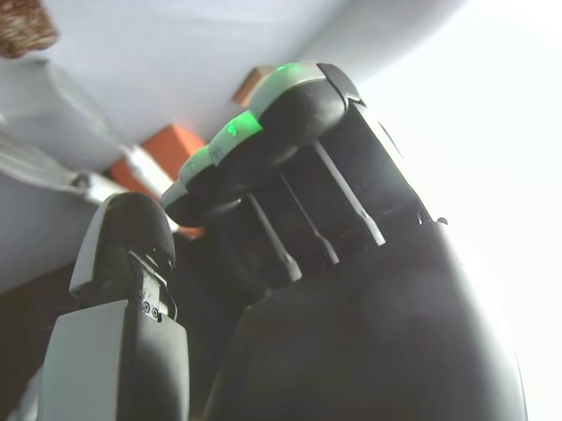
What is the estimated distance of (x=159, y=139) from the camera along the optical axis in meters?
0.37

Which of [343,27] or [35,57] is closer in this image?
[35,57]

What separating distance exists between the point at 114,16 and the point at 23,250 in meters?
0.37

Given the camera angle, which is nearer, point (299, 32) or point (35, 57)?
point (35, 57)

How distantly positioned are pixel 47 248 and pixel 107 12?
406mm

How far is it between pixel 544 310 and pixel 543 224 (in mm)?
145

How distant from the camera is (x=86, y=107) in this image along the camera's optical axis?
0.26 m

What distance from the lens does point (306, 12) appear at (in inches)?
12.67

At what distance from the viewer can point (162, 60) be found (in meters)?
0.26

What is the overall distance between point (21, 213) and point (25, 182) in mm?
65

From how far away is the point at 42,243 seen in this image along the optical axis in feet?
1.43

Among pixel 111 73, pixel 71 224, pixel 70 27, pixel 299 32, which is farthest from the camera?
pixel 71 224

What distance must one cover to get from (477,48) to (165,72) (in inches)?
13.32

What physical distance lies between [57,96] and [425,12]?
1.181 ft

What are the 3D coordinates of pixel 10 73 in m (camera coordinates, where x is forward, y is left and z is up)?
(0.194, 0.169, 0.085)

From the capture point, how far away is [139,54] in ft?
0.80

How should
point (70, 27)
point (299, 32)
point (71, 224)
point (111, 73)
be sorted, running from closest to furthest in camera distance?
point (70, 27) → point (111, 73) → point (299, 32) → point (71, 224)

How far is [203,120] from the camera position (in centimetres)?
40.1

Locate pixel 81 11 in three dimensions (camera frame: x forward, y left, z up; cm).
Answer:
(18.7, 12.0, 12.0)

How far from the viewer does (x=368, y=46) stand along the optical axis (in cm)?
35.7

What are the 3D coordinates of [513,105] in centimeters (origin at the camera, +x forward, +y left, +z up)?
(34.4, -28.2, 12.8)

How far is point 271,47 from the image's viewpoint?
0.34 m
